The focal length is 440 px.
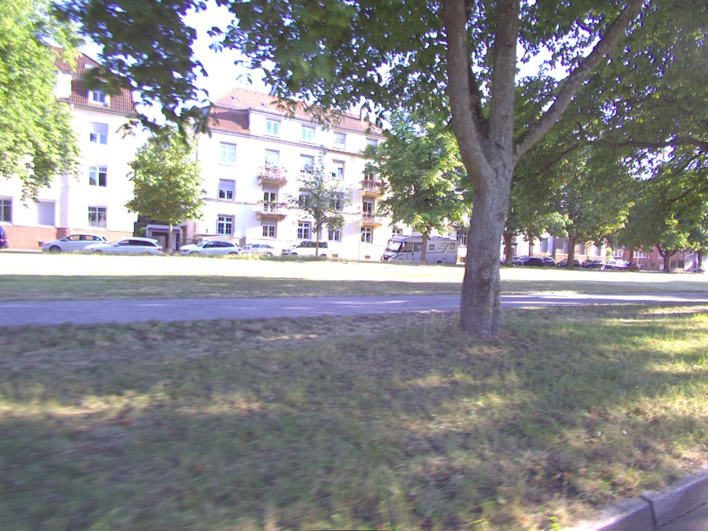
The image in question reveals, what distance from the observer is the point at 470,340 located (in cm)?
589

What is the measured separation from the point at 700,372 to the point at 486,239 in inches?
119

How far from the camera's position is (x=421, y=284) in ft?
53.2

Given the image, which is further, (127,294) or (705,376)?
(127,294)

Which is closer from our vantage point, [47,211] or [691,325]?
[691,325]

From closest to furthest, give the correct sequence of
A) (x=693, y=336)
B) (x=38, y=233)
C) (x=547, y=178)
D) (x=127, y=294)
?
1. (x=693, y=336)
2. (x=127, y=294)
3. (x=547, y=178)
4. (x=38, y=233)

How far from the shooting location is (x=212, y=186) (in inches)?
1612

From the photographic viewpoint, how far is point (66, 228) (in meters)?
35.3

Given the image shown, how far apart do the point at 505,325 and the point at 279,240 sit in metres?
38.9

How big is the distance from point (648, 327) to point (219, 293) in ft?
28.4

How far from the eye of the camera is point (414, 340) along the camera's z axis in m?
5.84

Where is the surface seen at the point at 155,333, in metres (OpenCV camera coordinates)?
(-2.51, 0.83, 5.50)

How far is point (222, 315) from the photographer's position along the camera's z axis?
21.8 ft

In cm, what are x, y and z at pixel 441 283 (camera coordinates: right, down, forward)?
(334, 68, 1668)

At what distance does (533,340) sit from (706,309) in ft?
25.9

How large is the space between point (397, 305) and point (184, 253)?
2273cm

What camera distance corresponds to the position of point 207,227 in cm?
4096

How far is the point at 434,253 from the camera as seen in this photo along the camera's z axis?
42.0m

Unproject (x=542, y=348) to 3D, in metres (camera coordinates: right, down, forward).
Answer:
(2.59, 1.09, 5.97)

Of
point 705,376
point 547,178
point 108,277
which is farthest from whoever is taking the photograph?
point 108,277

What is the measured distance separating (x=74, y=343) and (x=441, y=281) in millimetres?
14828

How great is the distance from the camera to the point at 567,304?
10.6 metres

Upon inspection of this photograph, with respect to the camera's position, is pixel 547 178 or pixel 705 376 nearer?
pixel 705 376
